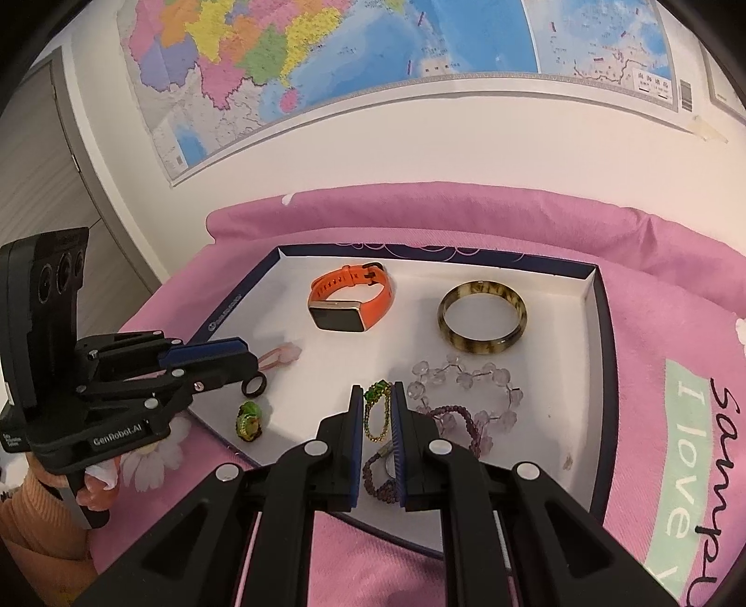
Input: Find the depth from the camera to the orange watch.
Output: 19.7 cm
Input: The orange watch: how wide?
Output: 6.3 cm
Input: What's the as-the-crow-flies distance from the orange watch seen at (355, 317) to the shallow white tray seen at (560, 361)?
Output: 13.9 cm
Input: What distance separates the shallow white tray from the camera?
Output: 14.7 cm
